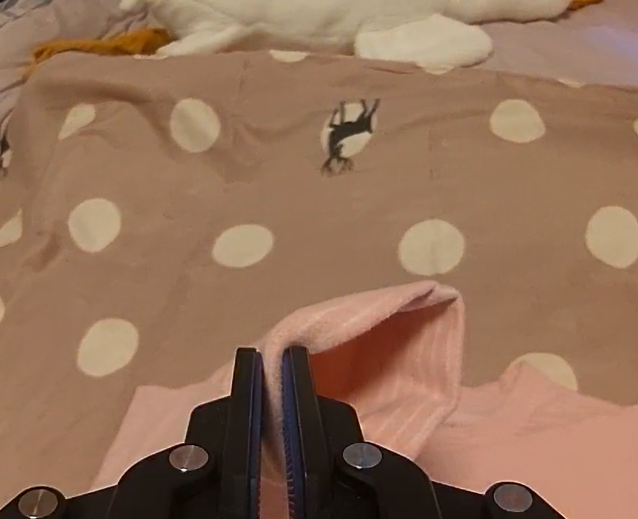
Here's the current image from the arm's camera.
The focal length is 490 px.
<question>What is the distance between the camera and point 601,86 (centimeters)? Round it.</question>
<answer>57 cm.</answer>
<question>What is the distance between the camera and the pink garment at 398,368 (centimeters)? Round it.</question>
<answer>16 cm.</answer>
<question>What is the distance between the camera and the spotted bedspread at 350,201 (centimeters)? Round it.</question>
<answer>54 cm.</answer>
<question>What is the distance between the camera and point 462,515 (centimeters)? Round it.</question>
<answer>7 cm.</answer>
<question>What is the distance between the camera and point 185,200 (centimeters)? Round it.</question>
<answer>58 cm.</answer>
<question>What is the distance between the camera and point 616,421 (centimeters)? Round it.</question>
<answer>32 cm.</answer>
